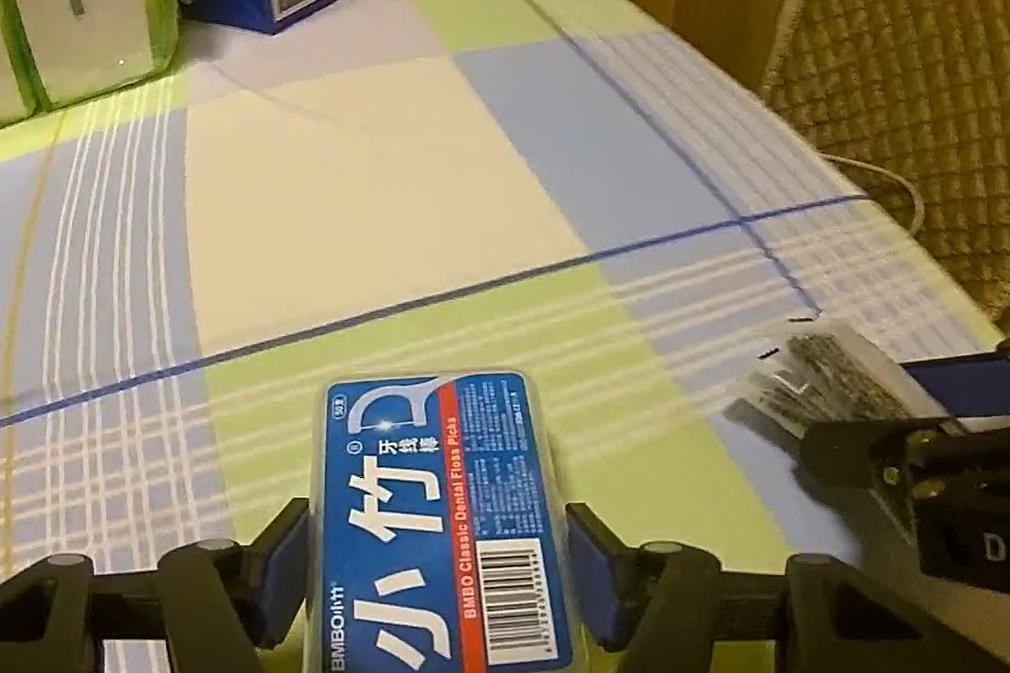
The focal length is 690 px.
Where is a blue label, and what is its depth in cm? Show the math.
Location: (441, 581)
Edges: (321, 538), (549, 519)
Apparent size = sqrt((549 - 321)**2 + (538 - 519)**2) = 229 px
Real size ~ 4.6 cm
Distance from the camera = focal length * real size / apparent size = 690 * 4.6 / 229 = 13.9 cm
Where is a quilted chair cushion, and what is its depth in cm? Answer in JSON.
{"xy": [979, 40], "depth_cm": 47.2}
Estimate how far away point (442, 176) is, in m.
0.287
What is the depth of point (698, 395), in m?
0.215
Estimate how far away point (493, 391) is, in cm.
16.1
